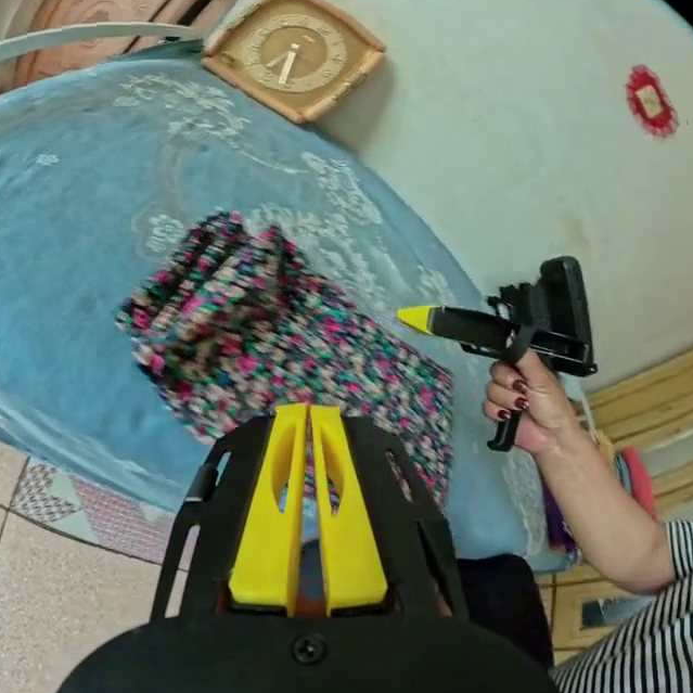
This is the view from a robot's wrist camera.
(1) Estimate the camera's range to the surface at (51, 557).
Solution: Around 0.449 m.
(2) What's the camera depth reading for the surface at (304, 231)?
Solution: Around 0.622 m.
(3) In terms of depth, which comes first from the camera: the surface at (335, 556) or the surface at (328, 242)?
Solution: The surface at (335, 556).
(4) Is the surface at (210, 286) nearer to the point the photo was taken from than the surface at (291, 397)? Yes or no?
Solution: Yes.
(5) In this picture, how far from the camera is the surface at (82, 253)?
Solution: Around 0.265 m.
